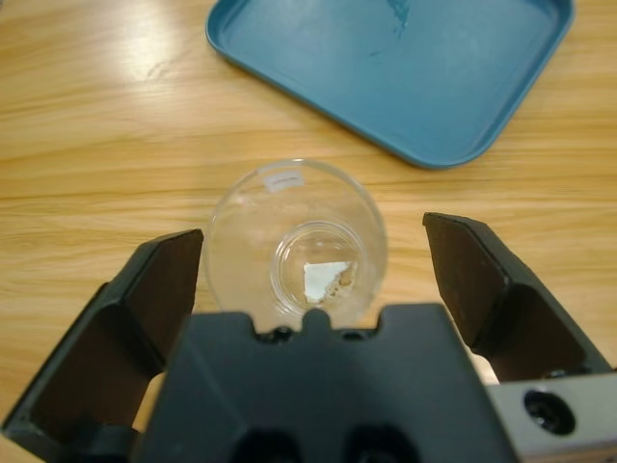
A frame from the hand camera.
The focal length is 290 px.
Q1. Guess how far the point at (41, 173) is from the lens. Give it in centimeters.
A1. approximately 25 centimeters

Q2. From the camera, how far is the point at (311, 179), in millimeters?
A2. approximately 200 millimeters

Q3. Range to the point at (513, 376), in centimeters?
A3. approximately 8 centimeters

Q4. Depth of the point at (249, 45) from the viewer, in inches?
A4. approximately 9 inches

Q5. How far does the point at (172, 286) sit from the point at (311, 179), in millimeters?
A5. approximately 131 millimeters

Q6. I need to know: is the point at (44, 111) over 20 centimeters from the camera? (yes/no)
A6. yes

